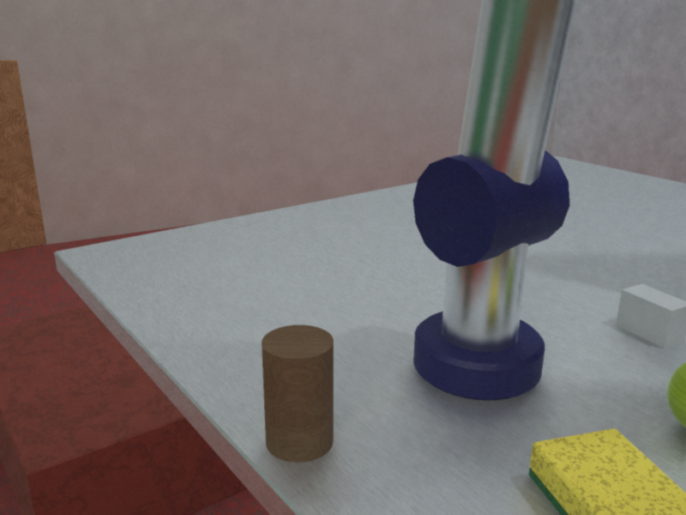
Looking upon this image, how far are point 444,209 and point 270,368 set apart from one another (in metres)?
0.19

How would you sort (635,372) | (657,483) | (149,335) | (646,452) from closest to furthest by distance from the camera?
(657,483)
(646,452)
(635,372)
(149,335)

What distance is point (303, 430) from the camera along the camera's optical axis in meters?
0.47

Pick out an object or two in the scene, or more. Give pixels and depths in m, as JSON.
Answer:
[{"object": "cylinder", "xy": [298, 392], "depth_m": 0.461}, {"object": "block", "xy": [652, 315], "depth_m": 0.652}]

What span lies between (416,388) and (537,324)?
0.19 meters

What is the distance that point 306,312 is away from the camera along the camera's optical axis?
71.6 cm

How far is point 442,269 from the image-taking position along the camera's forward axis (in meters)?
0.83

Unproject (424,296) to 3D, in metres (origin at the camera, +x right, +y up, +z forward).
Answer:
(0.094, -0.045, 0.758)

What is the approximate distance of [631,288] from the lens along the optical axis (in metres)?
0.68

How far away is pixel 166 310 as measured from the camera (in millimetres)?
719

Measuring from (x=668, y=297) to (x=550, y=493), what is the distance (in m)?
0.31

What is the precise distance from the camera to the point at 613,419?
535 mm

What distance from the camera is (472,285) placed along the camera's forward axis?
0.55m

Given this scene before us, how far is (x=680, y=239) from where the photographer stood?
953 millimetres

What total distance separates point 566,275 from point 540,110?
1.237ft

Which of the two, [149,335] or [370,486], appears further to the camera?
[149,335]

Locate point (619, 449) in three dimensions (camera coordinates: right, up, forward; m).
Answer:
(0.189, -0.131, 0.454)

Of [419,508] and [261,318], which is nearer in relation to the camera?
[419,508]
